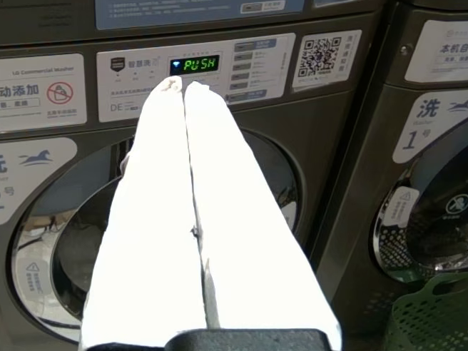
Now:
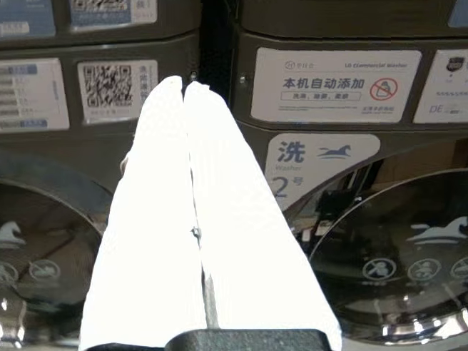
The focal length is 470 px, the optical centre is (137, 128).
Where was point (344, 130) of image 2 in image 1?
[36, 136]
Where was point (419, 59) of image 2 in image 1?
[83, 62]
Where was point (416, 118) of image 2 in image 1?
[101, 118]
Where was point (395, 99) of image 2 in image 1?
[75, 101]
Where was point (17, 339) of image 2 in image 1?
out of view
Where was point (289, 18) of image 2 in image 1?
out of view
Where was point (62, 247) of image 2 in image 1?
out of view
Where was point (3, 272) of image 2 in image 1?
out of view
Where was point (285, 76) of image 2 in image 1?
out of view
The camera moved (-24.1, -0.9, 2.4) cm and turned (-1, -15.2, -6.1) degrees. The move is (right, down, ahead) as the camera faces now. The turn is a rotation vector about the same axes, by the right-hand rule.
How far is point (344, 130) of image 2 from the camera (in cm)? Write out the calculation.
In image 1: (36, 136)
Lens distortion: small
Corrected for the turn = (36, 136) rotated by (1, 15.2, 6.1) degrees = (162, 124)
Parallax in x = 162 - 344 = -182 px
Pixels from centre = 162 - 137 = 25 px
Depth = (focal length * move right - pixels from centre * move ahead) / parallax = (470 * (-24.1) - 25 * 2.4) / (-182) = (-11327 - 60) / (-182) = -11387 / (-182) = 62.6 cm
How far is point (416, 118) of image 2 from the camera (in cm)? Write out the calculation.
In image 1: (101, 118)
Lens distortion: small
Corrected for the turn = (101, 118) rotated by (1, 15.2, 6.1) degrees = (228, 112)
Parallax in x = 228 - 416 = -188 px
Pixels from centre = 228 - 137 = 91 px
Depth = (focal length * move right - pixels from centre * move ahead) / parallax = (470 * (-24.1) - 91 * 2.4) / (-188) = (-11327 - 218.4) / (-188) = -11545.4 / (-188) = 61.4 cm
